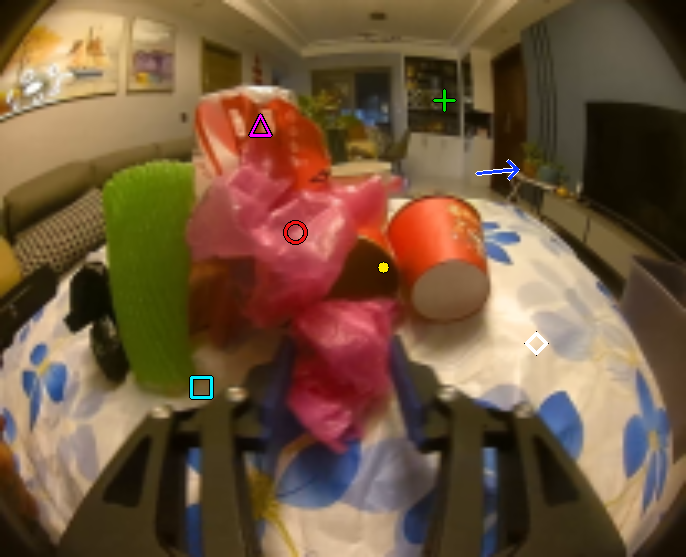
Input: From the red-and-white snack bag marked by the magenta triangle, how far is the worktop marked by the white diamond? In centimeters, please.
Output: About 19.0 cm.
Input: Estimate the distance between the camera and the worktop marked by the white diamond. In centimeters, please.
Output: Looks like 11.8 cm.
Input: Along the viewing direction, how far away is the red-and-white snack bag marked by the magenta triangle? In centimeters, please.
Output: 11.3 cm.
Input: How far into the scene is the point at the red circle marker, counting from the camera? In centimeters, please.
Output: 10.8 cm from the camera.
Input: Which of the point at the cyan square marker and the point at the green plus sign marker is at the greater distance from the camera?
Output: I think the point at the green plus sign marker.
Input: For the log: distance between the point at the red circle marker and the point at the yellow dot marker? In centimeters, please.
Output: Looks like 8.0 cm.
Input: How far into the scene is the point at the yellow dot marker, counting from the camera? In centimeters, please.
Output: The camera is 17.2 cm from the point at the yellow dot marker.
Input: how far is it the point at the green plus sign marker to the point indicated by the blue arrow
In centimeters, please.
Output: They're about 205.5 cm apart.
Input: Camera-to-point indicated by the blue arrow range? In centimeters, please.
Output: Close to 278.9 cm.
